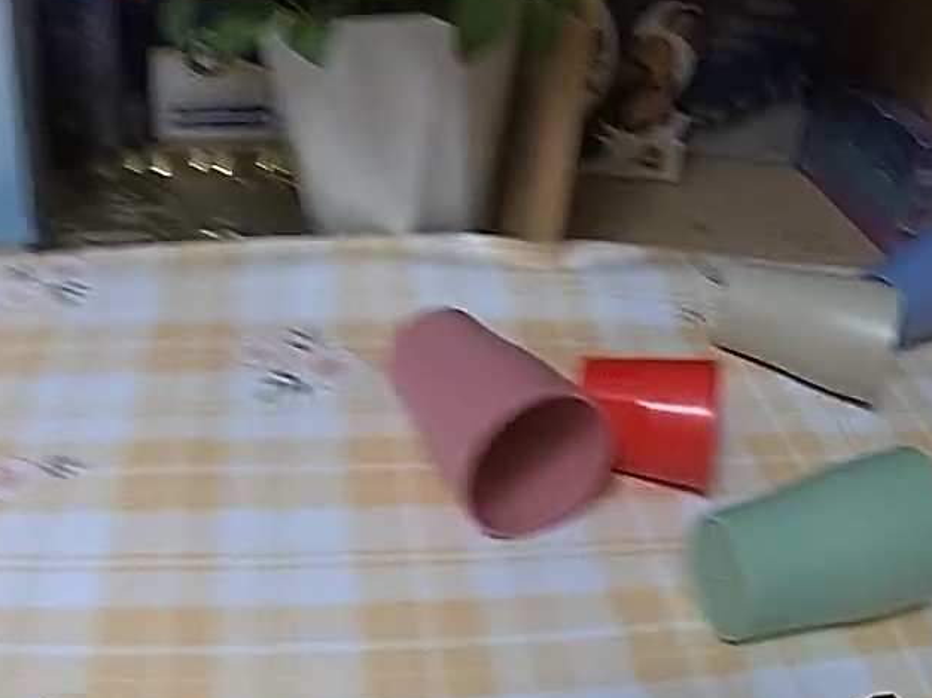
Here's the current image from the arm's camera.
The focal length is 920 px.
1. To reach the box @ (894, 170), does the red cup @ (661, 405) need to go left or right, judging by the image?
right
2. Would a robot that picked up the red cup and carried it to the box @ (894, 170) need to move it farther from the camera or closer to the camera?
farther
3. In the image, should the white flower pot @ (396, 130) move up or down to reach the red cup?
down
4. Moving the red cup toward the white flower pot @ (396, 130): is that a move to the left or to the right in this view?
left
5. Does the white flower pot @ (396, 130) span less than 0.3 meters in width?
yep
6. Going by the picture alone, is the box @ (894, 170) up or down from the red cup? One word.
up
